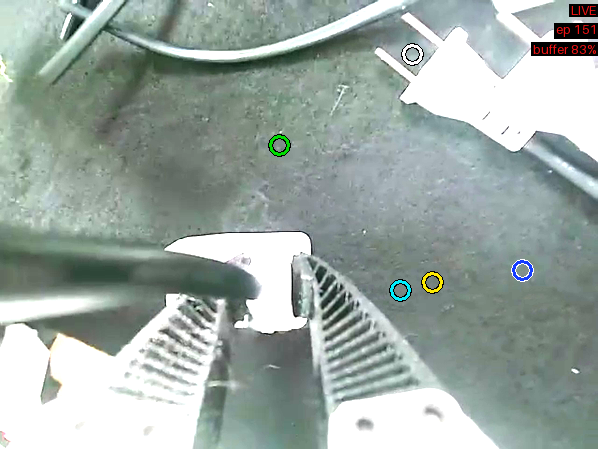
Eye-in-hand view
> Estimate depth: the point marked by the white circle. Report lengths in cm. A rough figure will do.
Looks like 12 cm.
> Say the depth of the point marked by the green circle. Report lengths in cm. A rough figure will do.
Maybe 13 cm.
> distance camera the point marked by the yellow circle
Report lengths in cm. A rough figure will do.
The point marked by the yellow circle sits about 13 cm away.
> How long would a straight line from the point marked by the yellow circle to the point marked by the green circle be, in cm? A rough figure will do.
I'd say 6 cm.
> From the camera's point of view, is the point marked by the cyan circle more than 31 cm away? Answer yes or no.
No
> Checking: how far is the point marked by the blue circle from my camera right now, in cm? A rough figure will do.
It's roughly 13 cm from the lens.
